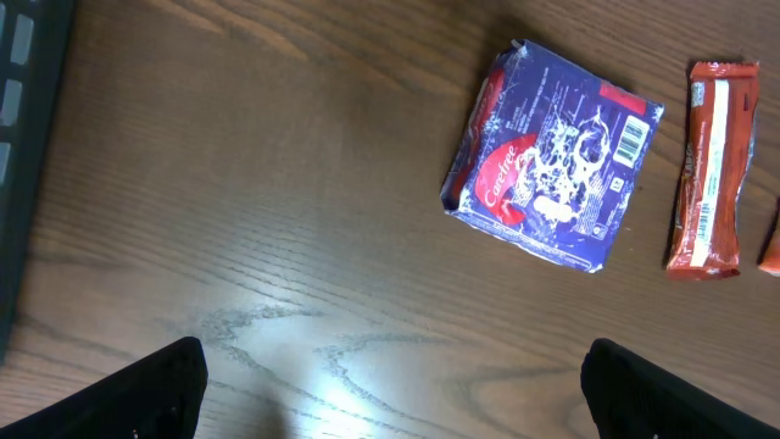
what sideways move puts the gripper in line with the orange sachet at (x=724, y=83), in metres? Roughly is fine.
0.27 to the right
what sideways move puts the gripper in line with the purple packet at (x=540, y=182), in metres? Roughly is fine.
0.10 to the right
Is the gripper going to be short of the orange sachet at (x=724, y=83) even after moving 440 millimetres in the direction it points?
Nope.
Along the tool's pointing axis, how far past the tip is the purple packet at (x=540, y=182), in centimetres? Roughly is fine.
17
